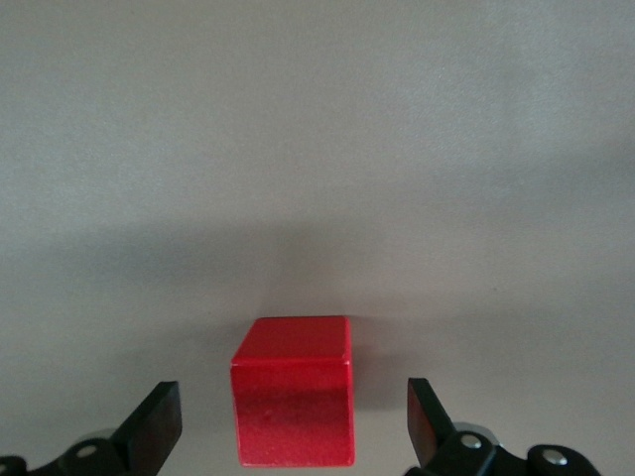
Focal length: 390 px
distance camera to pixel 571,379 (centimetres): 19.6
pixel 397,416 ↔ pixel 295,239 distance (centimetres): 10.9
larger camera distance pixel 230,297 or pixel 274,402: pixel 230,297
